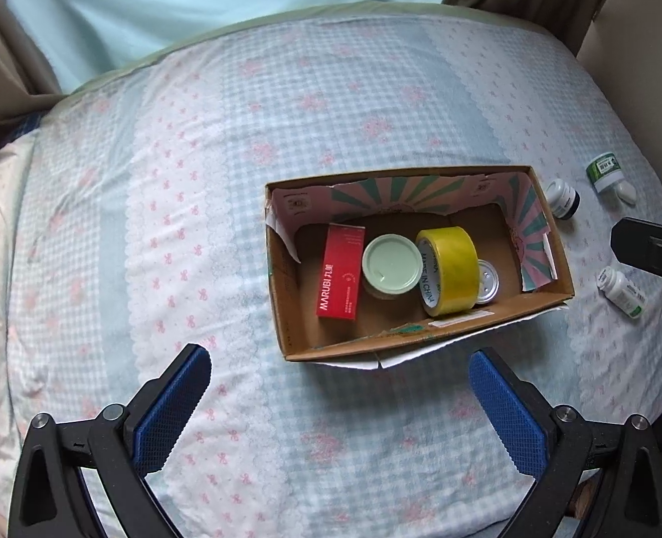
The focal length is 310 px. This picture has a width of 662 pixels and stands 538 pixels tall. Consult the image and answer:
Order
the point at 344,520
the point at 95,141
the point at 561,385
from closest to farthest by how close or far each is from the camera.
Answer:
the point at 344,520 < the point at 561,385 < the point at 95,141

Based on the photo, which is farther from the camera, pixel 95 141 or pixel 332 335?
pixel 95 141

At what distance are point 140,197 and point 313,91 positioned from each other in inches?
12.72

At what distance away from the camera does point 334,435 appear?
319mm

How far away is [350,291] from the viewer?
32.2 centimetres

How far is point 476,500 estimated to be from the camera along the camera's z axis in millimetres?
280

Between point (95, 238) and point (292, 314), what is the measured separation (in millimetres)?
368

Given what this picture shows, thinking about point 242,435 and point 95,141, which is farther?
point 95,141

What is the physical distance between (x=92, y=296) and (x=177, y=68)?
1.521 ft

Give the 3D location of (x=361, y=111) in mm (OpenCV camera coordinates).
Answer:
(46, -243, 428)

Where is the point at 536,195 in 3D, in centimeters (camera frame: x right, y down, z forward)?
(24.3, -8.6, 29.7)

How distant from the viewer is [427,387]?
332 millimetres

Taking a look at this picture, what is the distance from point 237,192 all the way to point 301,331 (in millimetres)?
210

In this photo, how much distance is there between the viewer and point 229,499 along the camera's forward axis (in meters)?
0.294

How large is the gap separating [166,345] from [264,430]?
0.538ft

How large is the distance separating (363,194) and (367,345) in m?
0.163

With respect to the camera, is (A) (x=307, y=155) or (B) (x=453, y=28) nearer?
(A) (x=307, y=155)

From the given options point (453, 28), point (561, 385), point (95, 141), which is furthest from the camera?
point (453, 28)

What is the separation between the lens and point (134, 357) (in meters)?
0.344

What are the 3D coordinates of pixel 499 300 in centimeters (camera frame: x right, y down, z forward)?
(21.0, 4.1, 34.1)

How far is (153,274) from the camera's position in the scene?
372 mm

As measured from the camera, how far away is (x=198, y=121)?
43.4 centimetres

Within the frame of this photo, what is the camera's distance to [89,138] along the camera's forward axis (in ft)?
1.449
